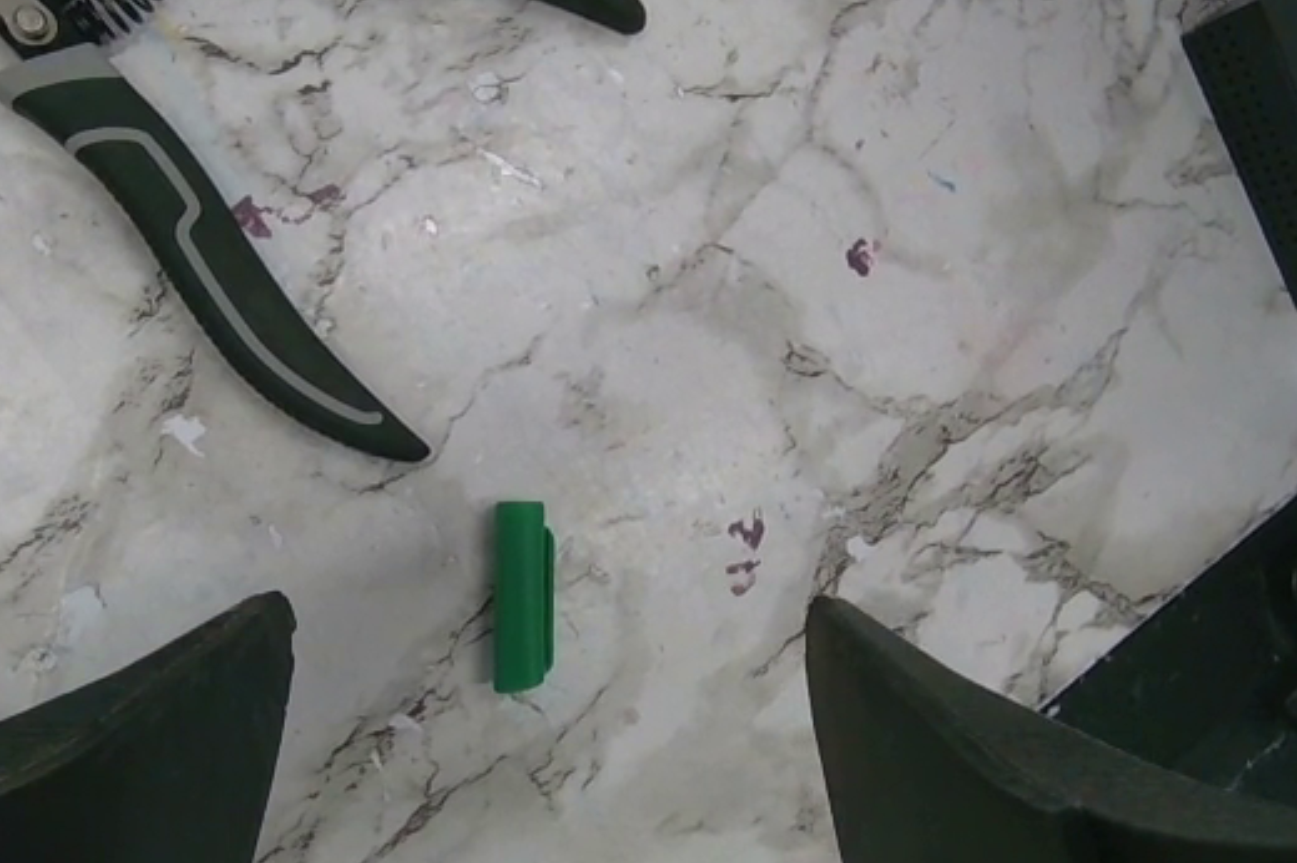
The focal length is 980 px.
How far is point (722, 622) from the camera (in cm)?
24.3
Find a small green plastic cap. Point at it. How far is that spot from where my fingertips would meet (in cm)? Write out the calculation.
Where the fingertips would meet: at (547, 620), depth: about 14.9 cm
Small green plastic cap: at (525, 547), depth: about 21.5 cm
Forward = object depth - fingertip depth = 21.5 - 14.9 = 6.6 cm
Right of the fingertips: about -0.8 cm
Down from the fingertips: about -0.8 cm
Distance = sqrt(forward^2 + right^2 + down^2) = sqrt(6.6^2 + (-0.8)^2 + (-0.8)^2) = 6.7 cm
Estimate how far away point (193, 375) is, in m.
0.20
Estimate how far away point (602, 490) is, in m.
0.23
